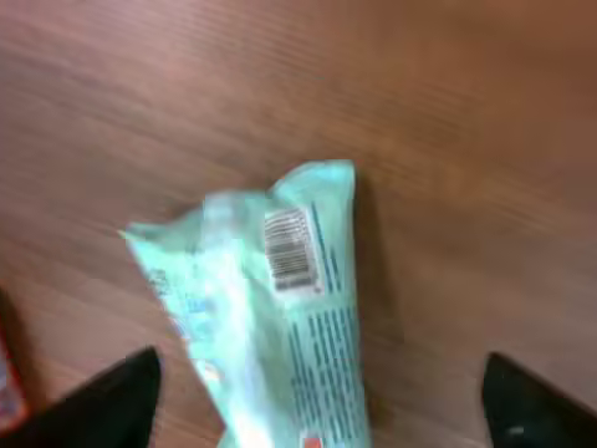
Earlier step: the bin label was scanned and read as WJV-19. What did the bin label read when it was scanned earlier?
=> The bin label read WJV-19.
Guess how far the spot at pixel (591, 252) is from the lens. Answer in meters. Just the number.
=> 0.117
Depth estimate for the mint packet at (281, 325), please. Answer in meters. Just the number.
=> 0.115
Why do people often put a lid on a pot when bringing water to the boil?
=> A lid keeps heat in, so the water boils sooner.
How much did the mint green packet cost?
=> The photo doesn't show a price I can read, so I can't tell what it cost.
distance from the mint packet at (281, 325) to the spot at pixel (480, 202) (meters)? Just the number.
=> 0.071
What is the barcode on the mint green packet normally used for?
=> It is scanned to identify the product, such as at a shop checkout.
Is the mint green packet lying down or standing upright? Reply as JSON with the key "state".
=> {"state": "lying down"}
